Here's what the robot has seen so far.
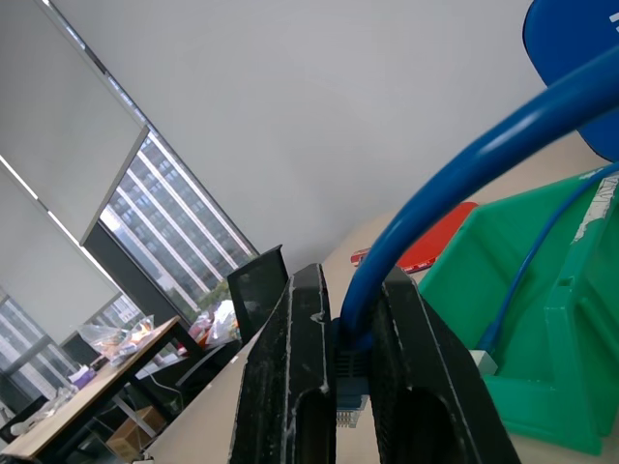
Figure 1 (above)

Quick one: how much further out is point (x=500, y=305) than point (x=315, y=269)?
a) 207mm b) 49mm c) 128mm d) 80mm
a)
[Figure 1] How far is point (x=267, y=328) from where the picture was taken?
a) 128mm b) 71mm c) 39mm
b)
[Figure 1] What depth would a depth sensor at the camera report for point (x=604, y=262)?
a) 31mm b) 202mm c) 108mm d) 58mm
b)
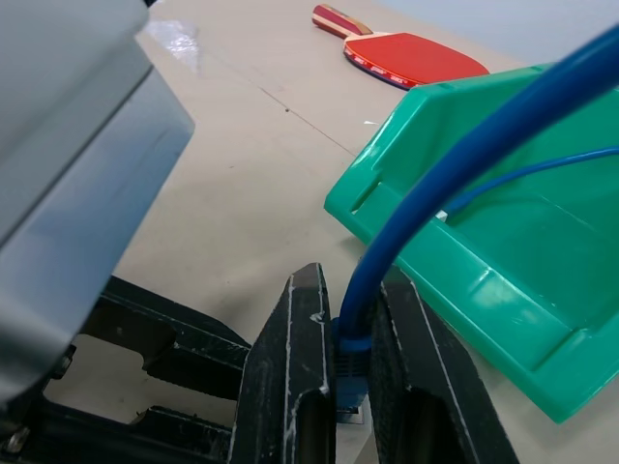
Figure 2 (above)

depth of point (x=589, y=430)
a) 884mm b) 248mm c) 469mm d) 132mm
d)
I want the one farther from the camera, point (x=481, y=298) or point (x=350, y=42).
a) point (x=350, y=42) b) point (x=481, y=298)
a)
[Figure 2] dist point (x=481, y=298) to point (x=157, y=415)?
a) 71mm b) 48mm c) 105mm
c)
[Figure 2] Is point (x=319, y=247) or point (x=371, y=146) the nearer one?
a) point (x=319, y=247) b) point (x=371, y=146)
b)
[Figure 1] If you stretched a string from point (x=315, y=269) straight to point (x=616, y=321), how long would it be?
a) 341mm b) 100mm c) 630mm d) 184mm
d)
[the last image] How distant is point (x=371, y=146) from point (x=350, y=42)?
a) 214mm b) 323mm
b)
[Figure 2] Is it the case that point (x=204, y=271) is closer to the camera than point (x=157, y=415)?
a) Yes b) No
b)
